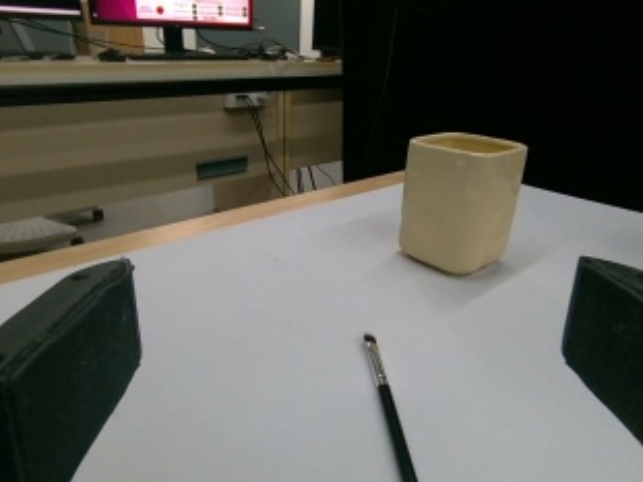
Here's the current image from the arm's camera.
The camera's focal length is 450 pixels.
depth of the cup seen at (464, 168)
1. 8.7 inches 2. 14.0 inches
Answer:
2. 14.0 inches
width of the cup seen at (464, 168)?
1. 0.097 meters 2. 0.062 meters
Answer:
1. 0.097 meters
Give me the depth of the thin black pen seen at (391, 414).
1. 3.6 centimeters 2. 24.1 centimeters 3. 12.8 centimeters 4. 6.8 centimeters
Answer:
2. 24.1 centimeters
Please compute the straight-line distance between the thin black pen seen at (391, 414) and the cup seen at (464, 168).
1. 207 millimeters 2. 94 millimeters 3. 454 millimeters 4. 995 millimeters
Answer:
1. 207 millimeters
